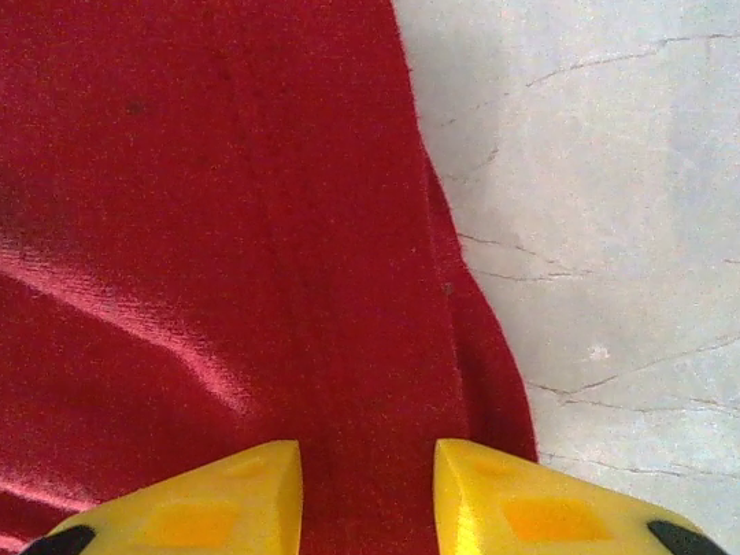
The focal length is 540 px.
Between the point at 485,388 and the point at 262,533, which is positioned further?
the point at 485,388

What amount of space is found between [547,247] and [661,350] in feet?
0.100

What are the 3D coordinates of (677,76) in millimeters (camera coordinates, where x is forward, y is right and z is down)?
(89, 51, -33)

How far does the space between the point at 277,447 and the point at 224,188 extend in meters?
0.042

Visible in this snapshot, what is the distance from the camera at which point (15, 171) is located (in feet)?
0.277

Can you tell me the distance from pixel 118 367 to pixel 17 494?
0.112 feet

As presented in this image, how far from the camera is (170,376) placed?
9.9cm

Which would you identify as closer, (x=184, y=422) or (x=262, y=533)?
(x=262, y=533)

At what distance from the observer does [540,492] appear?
0.238 ft

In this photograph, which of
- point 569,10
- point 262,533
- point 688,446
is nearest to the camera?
point 262,533

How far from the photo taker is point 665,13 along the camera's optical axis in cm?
8.6

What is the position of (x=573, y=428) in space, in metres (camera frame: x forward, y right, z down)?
(0.110, 0.041, 0.030)

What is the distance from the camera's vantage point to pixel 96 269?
87 millimetres

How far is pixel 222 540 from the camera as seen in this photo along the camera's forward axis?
0.209 feet

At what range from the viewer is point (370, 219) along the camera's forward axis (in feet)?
0.284

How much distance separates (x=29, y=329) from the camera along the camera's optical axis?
9.7cm

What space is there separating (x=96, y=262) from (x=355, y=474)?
57mm
